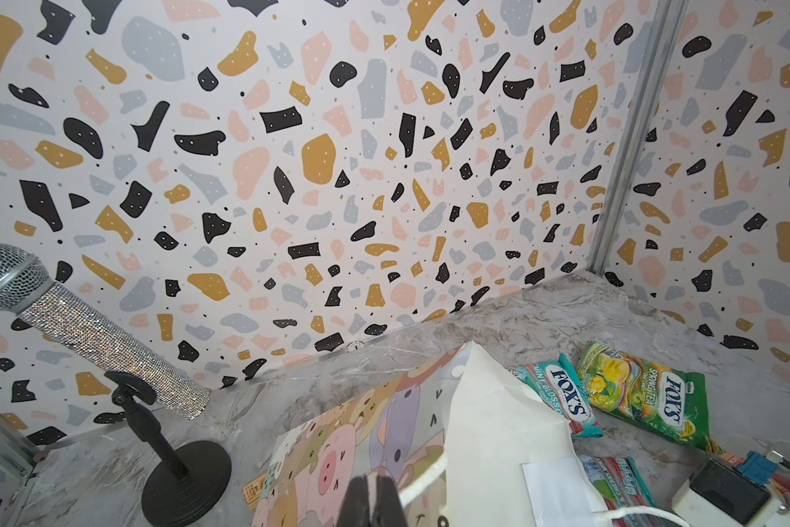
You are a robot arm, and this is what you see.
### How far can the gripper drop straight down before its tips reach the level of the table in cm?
33

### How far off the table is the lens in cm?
43

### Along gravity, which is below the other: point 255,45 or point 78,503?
point 78,503

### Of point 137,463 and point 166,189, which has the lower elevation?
point 137,463

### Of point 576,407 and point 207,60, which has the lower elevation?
point 576,407

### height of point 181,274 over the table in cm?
21

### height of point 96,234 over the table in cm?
29

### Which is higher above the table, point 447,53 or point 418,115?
point 447,53

